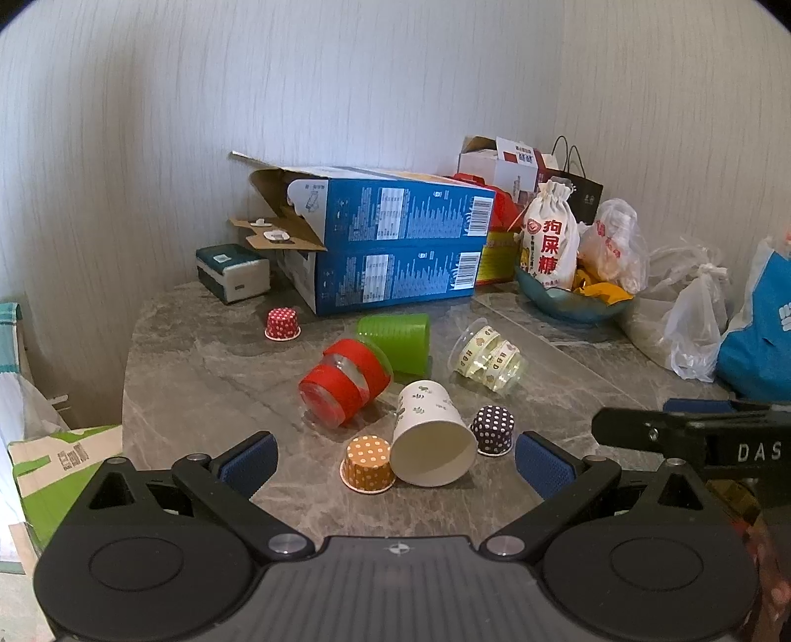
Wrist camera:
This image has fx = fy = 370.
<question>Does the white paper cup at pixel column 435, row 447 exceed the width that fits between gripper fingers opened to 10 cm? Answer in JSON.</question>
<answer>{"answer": false}</answer>
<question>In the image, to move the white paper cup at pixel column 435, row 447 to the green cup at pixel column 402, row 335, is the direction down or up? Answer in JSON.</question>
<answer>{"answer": "up"}</answer>
